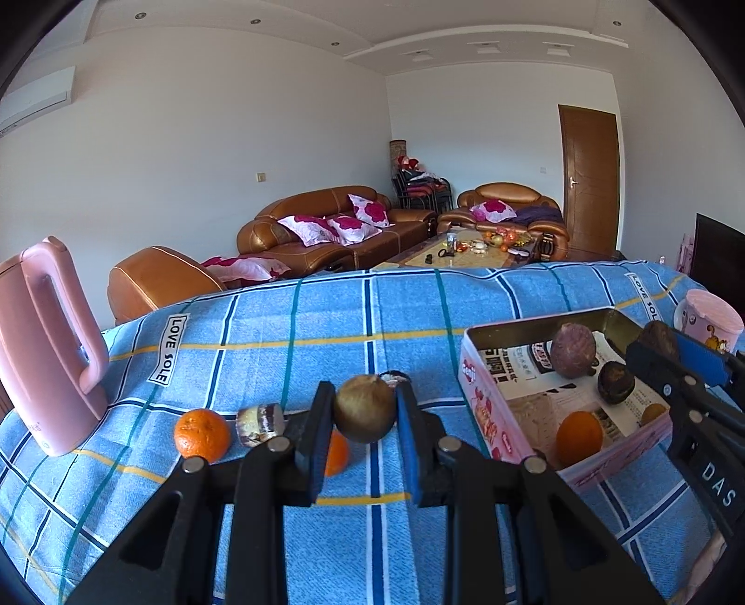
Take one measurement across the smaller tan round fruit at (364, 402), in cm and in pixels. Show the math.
Physical span ≈ 2.8 cm
Endpoints: (364, 374), (364, 443)
Span in pixels = 443 - 374 = 69 px
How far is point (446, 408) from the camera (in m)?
0.214
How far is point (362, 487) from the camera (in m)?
0.161
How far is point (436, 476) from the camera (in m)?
0.070
